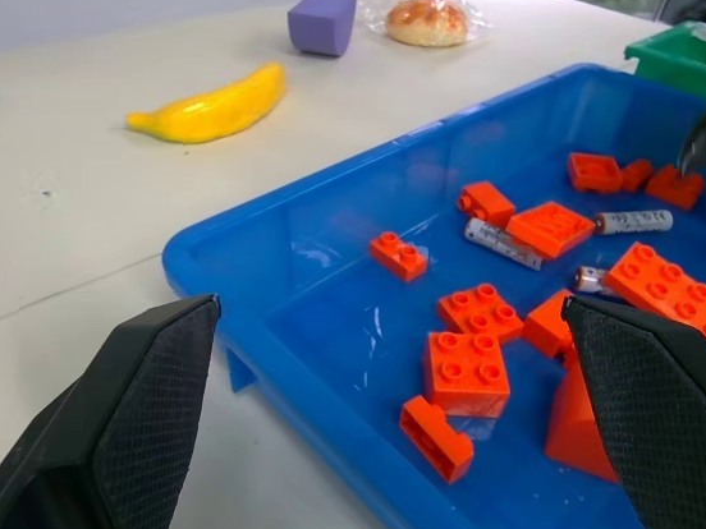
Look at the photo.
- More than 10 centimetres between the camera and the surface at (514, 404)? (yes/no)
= yes
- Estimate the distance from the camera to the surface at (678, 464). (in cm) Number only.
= 6.8
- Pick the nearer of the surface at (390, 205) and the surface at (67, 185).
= surface at (390, 205)
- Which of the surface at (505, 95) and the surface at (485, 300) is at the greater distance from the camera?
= surface at (505, 95)
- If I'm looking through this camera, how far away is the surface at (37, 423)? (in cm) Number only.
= 6.3
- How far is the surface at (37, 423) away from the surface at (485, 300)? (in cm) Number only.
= 21.3
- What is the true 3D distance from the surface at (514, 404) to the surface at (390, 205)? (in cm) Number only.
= 12.3
